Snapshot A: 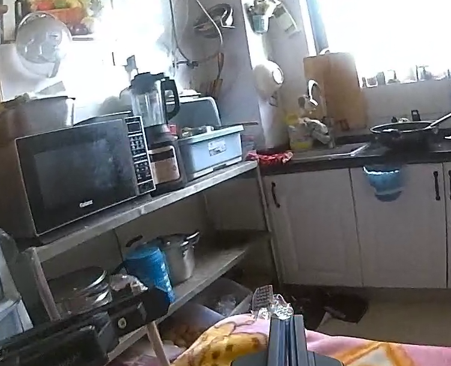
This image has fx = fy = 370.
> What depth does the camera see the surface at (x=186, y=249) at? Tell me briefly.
1.4 m.
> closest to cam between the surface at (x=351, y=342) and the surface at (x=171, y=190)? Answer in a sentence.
The surface at (x=351, y=342) is in front.
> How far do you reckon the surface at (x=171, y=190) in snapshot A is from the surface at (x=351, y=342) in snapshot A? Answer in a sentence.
I get 0.9 m.
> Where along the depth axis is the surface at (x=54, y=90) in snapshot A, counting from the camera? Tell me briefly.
Maybe 1.0 m.
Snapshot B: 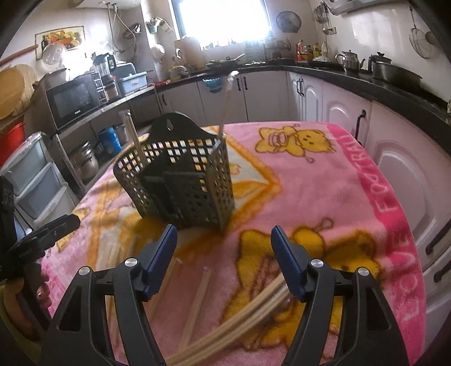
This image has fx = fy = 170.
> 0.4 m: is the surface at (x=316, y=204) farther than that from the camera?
nope
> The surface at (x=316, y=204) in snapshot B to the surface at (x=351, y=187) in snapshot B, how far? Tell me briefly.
Estimated: 0.1 m.
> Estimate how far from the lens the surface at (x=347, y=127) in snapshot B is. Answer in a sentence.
The surface at (x=347, y=127) in snapshot B sits about 0.5 m away.
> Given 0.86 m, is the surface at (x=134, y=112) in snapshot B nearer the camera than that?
nope
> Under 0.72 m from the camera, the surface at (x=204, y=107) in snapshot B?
nope
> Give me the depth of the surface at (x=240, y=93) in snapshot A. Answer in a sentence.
I'd say 2.0 m.
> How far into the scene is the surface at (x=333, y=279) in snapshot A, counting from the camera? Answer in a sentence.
The surface at (x=333, y=279) in snapshot A sits about 1.7 m away.
